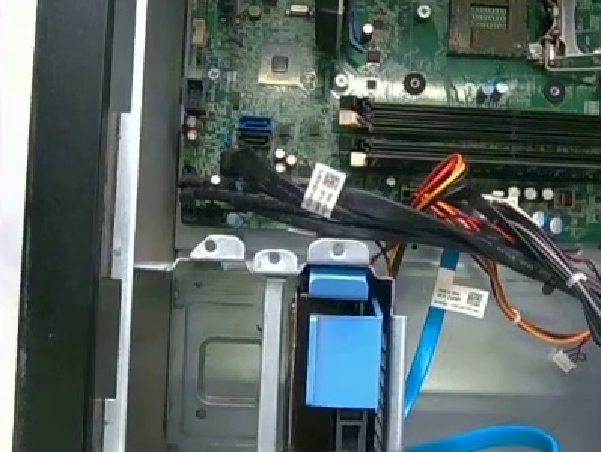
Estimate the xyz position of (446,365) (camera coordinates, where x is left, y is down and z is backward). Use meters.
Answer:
(-0.080, 0.076, -0.321)

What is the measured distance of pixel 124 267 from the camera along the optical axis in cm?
16.1

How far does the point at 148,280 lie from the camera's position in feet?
0.91

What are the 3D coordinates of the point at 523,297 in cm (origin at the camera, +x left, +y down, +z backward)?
(-12.0, 3.9, -31.7)

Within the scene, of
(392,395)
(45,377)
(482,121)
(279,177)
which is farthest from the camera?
(482,121)

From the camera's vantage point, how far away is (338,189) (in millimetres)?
236

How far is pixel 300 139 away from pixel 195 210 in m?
0.07

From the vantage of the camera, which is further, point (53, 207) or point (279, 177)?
point (279, 177)

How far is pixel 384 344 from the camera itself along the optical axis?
0.584ft

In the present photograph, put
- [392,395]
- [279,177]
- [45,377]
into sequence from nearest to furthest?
[45,377], [392,395], [279,177]

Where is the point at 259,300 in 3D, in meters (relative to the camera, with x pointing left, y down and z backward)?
(0.022, 0.040, -0.322)

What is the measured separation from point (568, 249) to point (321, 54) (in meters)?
0.17

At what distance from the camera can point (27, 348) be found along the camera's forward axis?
0.15 metres

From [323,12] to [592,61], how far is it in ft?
0.51

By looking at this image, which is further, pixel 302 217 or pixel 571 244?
pixel 571 244

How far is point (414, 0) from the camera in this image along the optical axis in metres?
0.32

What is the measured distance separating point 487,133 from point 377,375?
180 millimetres

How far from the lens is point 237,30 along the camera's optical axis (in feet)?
1.03

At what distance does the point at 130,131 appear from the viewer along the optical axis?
163 millimetres

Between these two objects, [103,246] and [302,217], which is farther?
[302,217]

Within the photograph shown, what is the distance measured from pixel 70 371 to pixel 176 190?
0.17 metres

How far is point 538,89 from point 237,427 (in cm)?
24.1

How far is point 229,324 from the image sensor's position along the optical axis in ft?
1.06
